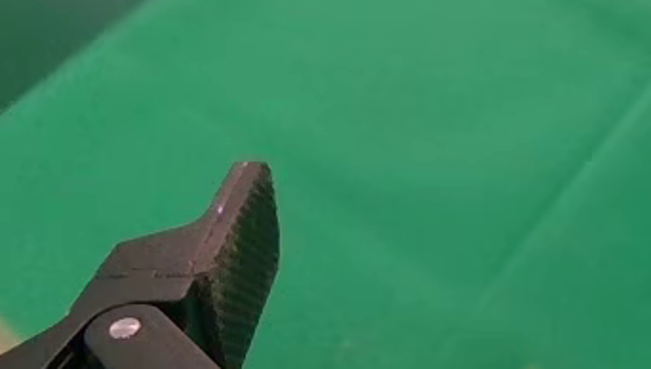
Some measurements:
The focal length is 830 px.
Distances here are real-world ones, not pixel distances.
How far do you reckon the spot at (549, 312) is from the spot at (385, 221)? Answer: 0.118 metres
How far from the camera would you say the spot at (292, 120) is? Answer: 0.568 metres
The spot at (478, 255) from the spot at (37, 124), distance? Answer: 0.294 metres
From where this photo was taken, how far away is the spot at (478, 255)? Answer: 0.521 metres
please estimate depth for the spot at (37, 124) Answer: 0.572 metres
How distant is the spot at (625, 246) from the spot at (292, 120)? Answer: 0.236 metres
